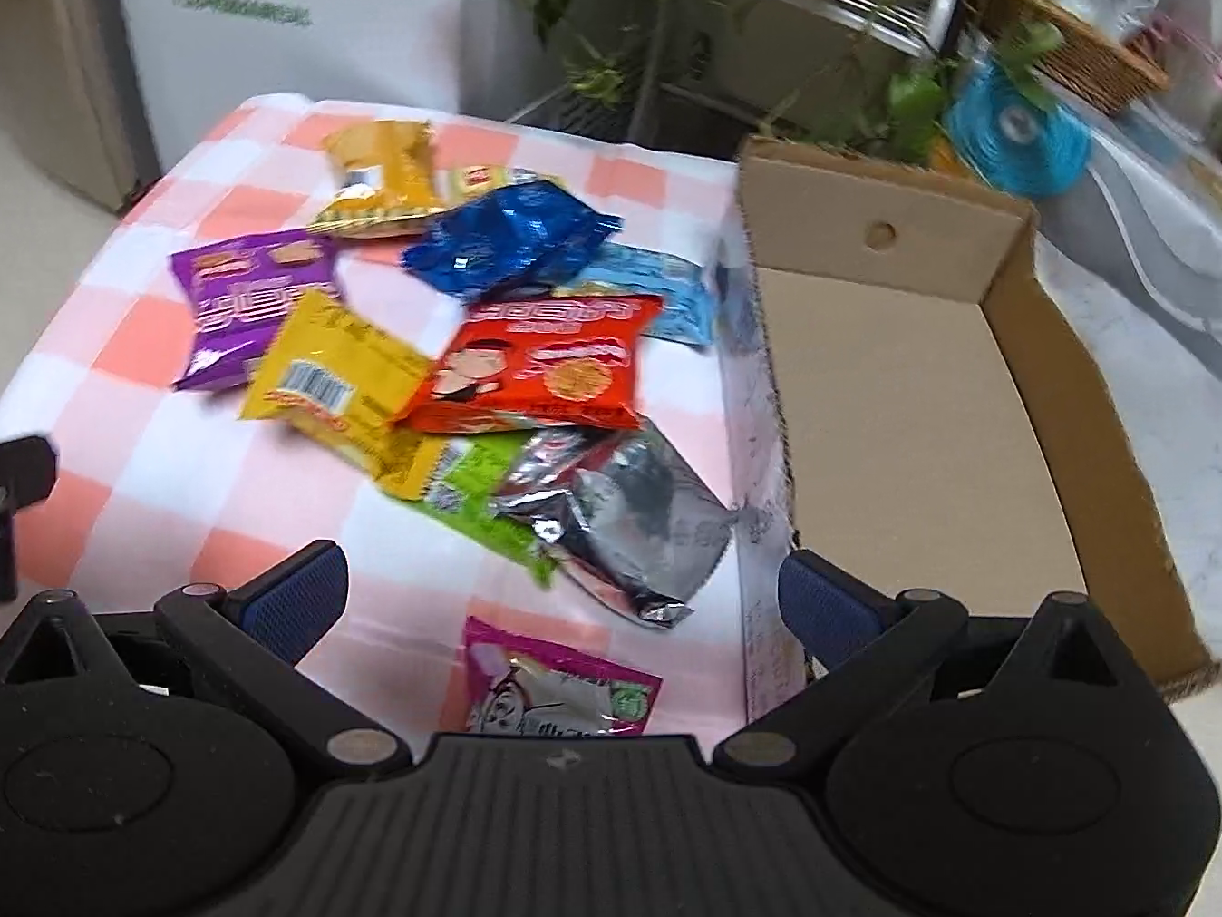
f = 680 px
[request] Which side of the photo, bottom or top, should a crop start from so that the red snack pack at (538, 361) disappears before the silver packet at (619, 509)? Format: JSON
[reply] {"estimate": "top"}
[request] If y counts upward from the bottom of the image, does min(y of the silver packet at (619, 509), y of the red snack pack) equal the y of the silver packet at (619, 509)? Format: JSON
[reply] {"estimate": "yes"}
